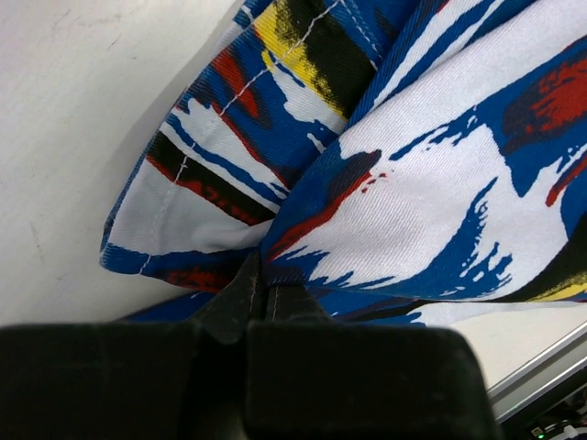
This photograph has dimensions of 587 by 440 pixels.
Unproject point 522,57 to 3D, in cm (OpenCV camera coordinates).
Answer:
(8.1, -5.9, 12.4)

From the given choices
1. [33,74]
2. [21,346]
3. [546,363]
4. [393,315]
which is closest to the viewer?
[21,346]

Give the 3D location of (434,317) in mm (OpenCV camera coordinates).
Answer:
(77, 47, 188)

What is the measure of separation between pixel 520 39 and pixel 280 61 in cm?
8.2

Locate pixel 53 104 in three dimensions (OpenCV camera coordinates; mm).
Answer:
(-74, -39, 113)

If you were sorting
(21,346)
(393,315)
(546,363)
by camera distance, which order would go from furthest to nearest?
(546,363), (393,315), (21,346)

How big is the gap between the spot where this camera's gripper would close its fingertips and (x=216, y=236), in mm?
27

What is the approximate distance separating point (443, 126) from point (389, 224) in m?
0.040

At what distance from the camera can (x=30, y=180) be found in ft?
0.401

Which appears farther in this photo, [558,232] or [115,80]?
[558,232]

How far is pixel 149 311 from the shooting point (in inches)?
6.11

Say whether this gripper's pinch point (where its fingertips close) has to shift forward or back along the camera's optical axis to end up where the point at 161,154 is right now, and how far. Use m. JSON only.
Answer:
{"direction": "back", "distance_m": 0.026}

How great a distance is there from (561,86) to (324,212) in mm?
98

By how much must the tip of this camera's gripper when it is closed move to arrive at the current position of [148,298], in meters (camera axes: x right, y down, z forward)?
(-0.054, 0.013, 0.005)

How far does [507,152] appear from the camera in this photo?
0.456ft

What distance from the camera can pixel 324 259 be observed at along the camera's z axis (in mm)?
132

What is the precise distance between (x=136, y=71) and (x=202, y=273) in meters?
0.077

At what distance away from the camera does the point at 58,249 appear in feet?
0.445

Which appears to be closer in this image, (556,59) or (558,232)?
(556,59)

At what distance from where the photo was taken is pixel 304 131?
0.420ft

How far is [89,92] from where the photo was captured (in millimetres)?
113

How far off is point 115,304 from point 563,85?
0.635 ft

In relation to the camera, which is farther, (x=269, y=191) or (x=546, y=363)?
(x=546, y=363)

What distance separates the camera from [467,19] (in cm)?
11.7

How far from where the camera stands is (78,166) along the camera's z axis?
0.404ft

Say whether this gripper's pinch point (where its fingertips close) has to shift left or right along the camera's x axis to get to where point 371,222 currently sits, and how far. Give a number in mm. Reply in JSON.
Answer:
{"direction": "right", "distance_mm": 36}
